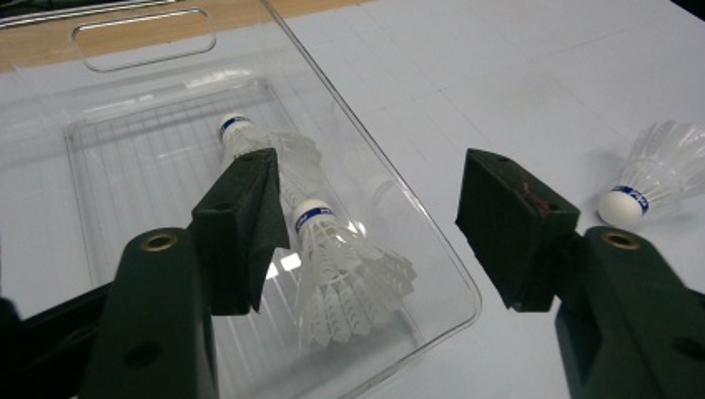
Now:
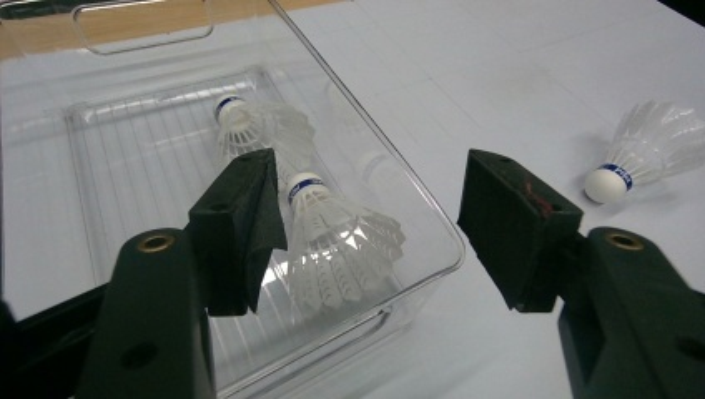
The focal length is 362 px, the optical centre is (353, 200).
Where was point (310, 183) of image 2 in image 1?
[317, 213]
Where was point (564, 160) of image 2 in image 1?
[577, 178]
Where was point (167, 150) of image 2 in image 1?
[169, 170]
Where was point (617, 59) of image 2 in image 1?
[631, 67]
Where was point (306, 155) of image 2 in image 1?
[313, 179]
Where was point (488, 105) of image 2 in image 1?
[498, 119]
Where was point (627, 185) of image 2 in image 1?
[643, 208]
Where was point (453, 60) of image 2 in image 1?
[462, 70]
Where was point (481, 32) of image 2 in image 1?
[491, 39]
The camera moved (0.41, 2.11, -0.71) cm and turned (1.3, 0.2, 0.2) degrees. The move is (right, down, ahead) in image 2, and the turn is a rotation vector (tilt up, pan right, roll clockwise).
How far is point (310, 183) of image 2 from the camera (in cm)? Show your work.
In image 1: (317, 213)
Lens distortion: small
With the camera's turn undone = (317, 213) rotated by (-1.3, -0.2, -0.2) degrees = (316, 221)
Parallax in y = 221 - 183 = 38 px
Pixels from centre = 221 - 200 = 21 px
Depth = (focal length * move down - pixels from centre * move ahead) / parallax = (362 * 2.11 - 21 * (-0.71)) / 38 = (763.82 - (-14.91)) / 38 = 778.73 / 38 = 20.5 cm
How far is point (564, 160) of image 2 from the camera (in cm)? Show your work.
In image 1: (577, 178)
Lens distortion: small
With the camera's turn undone = (577, 178) rotated by (-1.3, -0.2, -0.2) degrees = (575, 185)
Parallax in y = 185 - 160 = 25 px
Pixels from centre = 185 - 200 = -15 px
Depth = (focal length * move down - pixels from centre * move ahead) / parallax = (362 * 2.11 - (-15) * (-0.71)) / 25 = (763.82 - 10.65) / 25 = 753.17 / 25 = 30.1 cm
